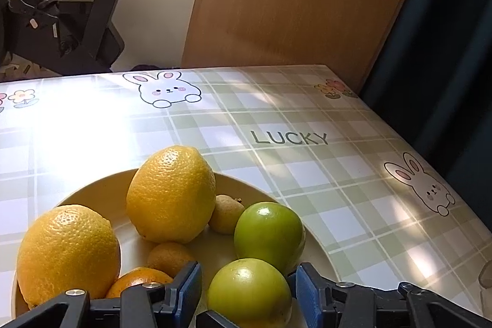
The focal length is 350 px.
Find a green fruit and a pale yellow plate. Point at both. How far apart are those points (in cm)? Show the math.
Green fruit: pixel (247, 290), depth ≈ 15.9 cm
Pale yellow plate: pixel (103, 195), depth ≈ 21.4 cm
Gap in the image plane ≈ 10.4 cm
Depth gap = 21.4 - 15.9 = 5.5 cm
Straight-line distance = sqrt(gap in the image plane^2 + depth gap^2) = sqrt(10.4^2 + 5.5^2) = 11.8 cm
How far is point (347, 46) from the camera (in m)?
0.514
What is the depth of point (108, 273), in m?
0.158
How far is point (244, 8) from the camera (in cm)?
48.1
